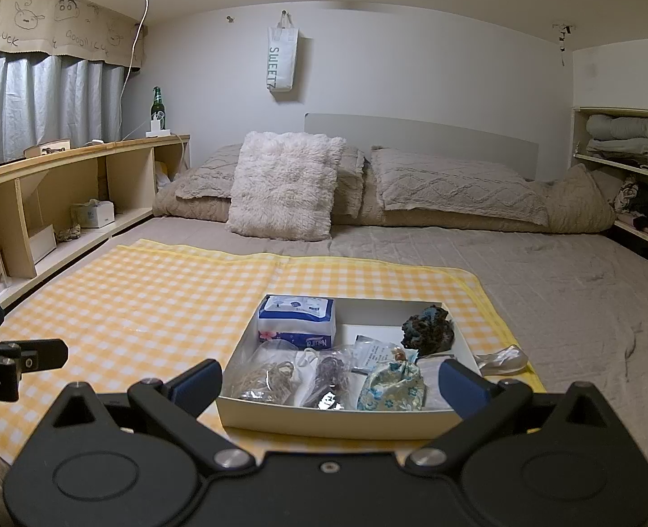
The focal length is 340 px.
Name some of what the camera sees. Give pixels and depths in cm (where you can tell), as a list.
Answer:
- clear plastic scrap (504, 358)
- fluffy white cushion (285, 184): 102.8 cm
- floral drawstring pouch (391, 387): 36.3 cm
- blue tissue pack (298, 322): 50.1 cm
- shallow white box (326, 423): 33.0 cm
- yellow checked cloth (145, 299): 63.3 cm

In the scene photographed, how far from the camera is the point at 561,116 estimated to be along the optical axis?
4.274 feet

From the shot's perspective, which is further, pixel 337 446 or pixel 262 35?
pixel 262 35

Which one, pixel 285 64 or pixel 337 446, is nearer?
pixel 337 446

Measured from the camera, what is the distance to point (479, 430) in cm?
6.0

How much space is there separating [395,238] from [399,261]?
0.694 feet

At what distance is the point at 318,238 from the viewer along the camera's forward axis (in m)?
1.026

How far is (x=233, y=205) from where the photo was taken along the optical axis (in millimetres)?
1099

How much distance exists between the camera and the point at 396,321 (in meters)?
0.575

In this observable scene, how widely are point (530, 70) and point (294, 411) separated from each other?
1.794 m

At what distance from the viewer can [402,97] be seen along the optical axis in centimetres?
135.8

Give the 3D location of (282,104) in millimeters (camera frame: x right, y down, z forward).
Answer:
(-192, -718, 1393)

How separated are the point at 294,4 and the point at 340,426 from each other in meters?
1.622

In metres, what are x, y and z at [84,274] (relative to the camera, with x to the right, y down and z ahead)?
(-0.602, 0.020, 0.685)

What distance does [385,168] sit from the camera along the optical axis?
4.075 ft

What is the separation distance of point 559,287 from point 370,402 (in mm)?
677

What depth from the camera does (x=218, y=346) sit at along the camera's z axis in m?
0.514

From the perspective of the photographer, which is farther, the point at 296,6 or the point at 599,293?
the point at 296,6
